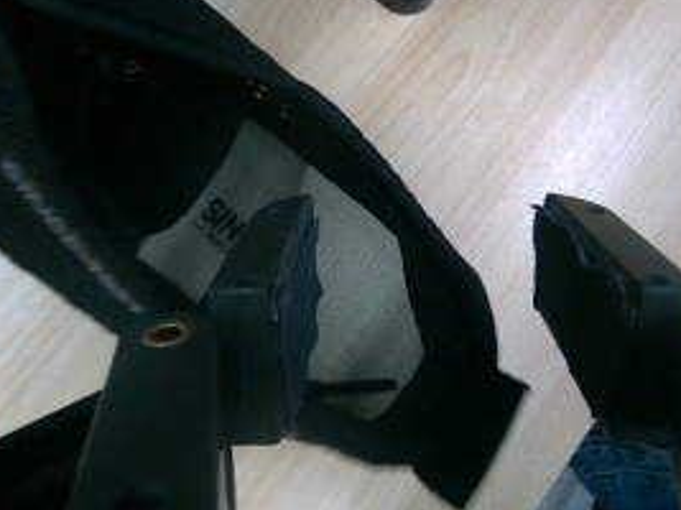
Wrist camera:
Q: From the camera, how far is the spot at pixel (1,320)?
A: 197 mm
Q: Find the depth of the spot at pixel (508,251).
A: 208 mm
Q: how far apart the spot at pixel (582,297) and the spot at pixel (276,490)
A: 151 mm
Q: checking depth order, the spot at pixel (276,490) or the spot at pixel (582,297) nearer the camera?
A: the spot at pixel (582,297)
